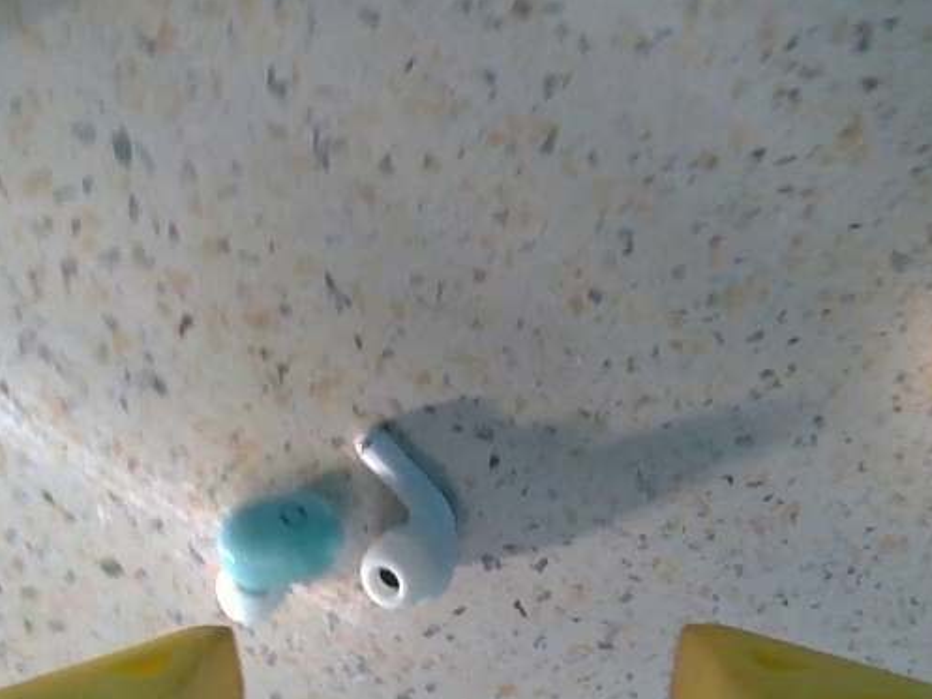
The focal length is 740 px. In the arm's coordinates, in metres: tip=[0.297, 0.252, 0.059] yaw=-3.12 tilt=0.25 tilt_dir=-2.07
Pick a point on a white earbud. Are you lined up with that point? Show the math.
White earbud: at (407, 570)
Where the gripper would land: (428, 541)
Gap right in the picture: about -0.004 m
Gap up in the picture: about -0.004 m
Picture right, in the arm's axes = (cos(yaw), sin(yaw)) = (cos(-3.12), sin(-3.12)) = (-1.000, -0.022)
Picture up, in the arm's axes = (-sin(yaw), cos(yaw)) = (0.022, -1.000)
Move = gap right * picture right + gap up * picture up = -0.004 * (-1.000, -0.022) + (-0.004) * (0.022, -1.000) = (0.004, 0.004) m
Target = tip + move = (0.297, 0.252) + (0.004, 0.004) = (0.301, 0.256) m
Length of the move = sqrt(0.004^2 + 0.004^2) = 0.006 m
Lined up (within 0.02 m)? 0.006 < 0.02, so yes
